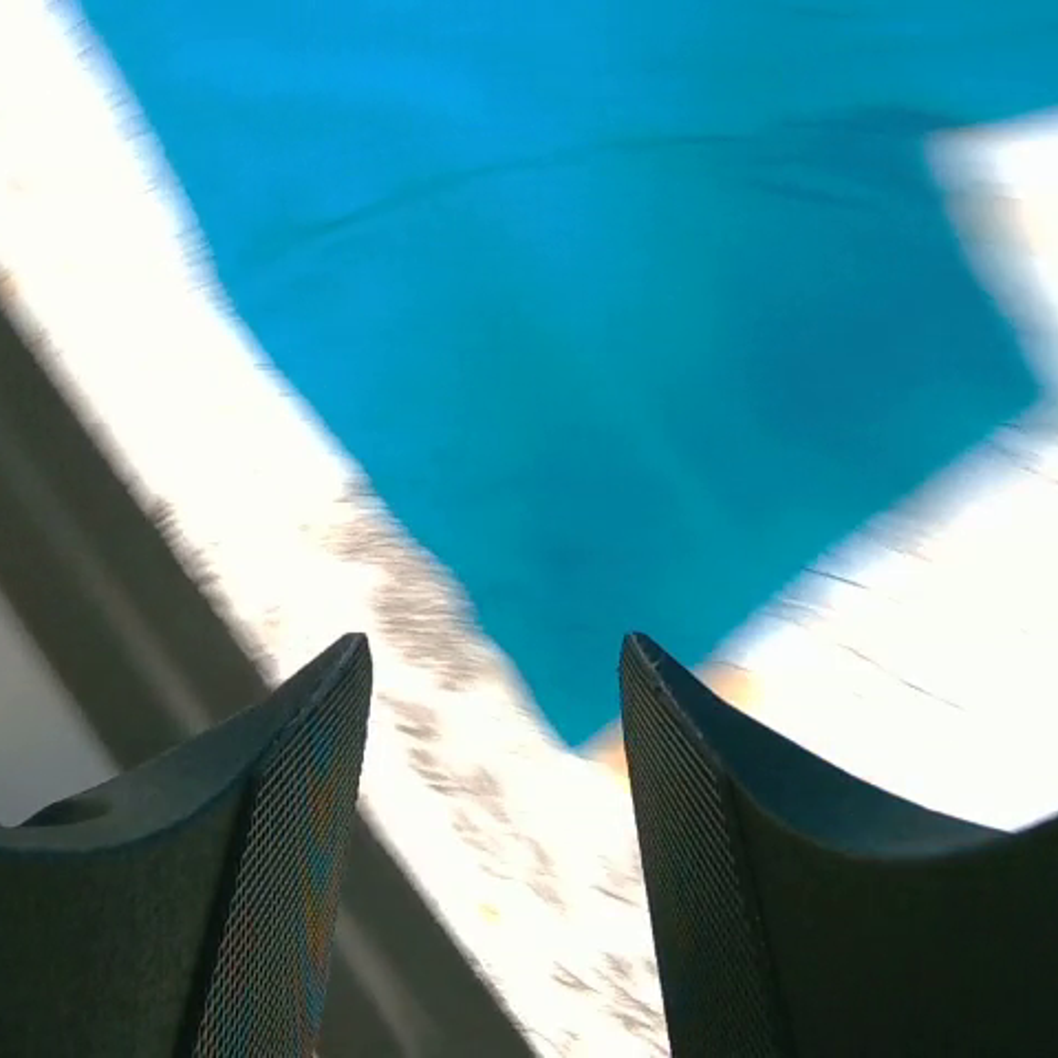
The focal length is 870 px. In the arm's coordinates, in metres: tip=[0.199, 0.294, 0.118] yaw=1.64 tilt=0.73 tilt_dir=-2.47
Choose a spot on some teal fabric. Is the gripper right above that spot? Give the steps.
Teal fabric: at (611, 274)
Where the gripper would land: (669, 510)
Error right in the picture ≈ -0.018 m
Error up in the picture ≈ 0.062 m
Picture right, in the arm's axes = (cos(yaw), sin(yaw)) = (cos(1.64), sin(1.64)) = (-0.069, 0.998)
Picture up, in the arm's axes = (-sin(yaw), cos(yaw)) = (-0.998, -0.069)
Move = error right × picture right + error up × picture up = -0.018 × (-0.069, 0.998) + 0.062 × (-0.998, -0.069) = (-0.061, -0.022) m
New position = tip + move = (0.199, 0.294) + (-0.061, -0.022) = (0.138, 0.272) m
Distance to move = √((-0.061)² + (-0.022)²) = 0.065 m
Lined up (within 0.02 m)? 0.065 ≥ 0.02, so no
